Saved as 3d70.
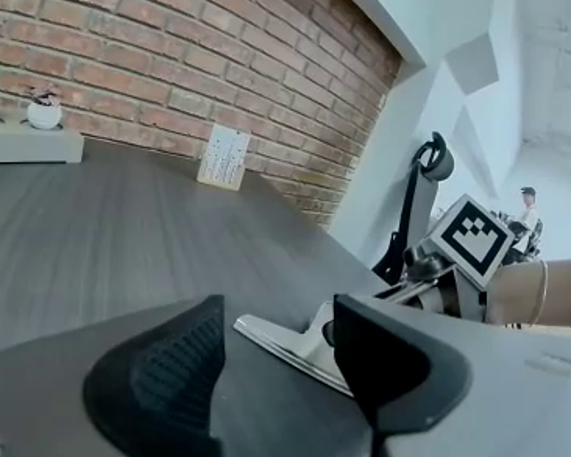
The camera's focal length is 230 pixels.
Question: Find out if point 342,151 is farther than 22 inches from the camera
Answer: yes

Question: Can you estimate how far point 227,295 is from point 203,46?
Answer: about 22.8 inches

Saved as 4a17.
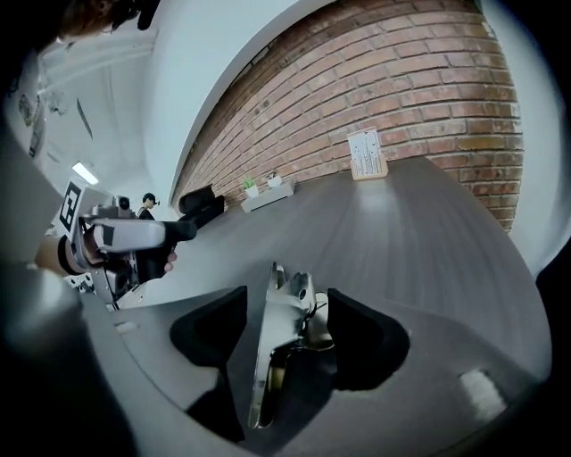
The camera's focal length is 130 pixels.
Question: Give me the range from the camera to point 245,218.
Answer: about 21.5 inches

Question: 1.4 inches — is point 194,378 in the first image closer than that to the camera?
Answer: no

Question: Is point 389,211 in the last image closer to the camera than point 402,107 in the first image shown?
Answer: yes

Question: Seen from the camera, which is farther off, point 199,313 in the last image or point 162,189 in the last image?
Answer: point 162,189 in the last image

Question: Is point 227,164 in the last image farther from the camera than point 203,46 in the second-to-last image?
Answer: yes

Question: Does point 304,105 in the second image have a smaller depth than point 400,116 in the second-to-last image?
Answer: yes

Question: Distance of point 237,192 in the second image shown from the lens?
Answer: about 41.3 inches

